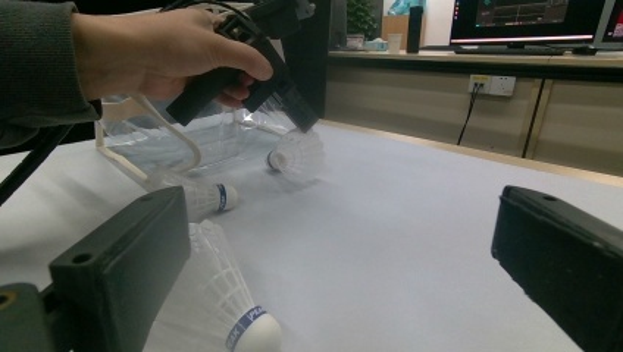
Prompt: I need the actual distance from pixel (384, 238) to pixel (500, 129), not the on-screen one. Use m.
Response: Approximately 1.345 m.

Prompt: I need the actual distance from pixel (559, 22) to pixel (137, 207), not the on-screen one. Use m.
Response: Approximately 1.857 m.

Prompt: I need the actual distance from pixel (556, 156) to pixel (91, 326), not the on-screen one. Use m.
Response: Approximately 1.574 m.

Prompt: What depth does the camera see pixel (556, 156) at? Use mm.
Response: 1257 mm, roughly.

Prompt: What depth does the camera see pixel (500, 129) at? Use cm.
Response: Depth: 135.6 cm.

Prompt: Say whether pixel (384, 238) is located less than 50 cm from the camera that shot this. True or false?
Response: true

